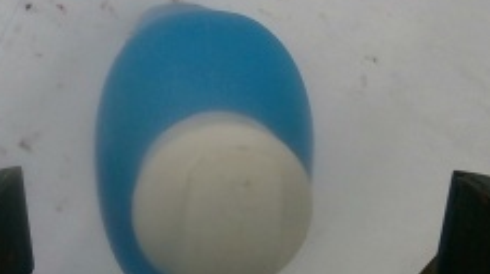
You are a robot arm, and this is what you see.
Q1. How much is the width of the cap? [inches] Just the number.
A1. 1.2

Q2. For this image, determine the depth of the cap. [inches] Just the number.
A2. 2.9

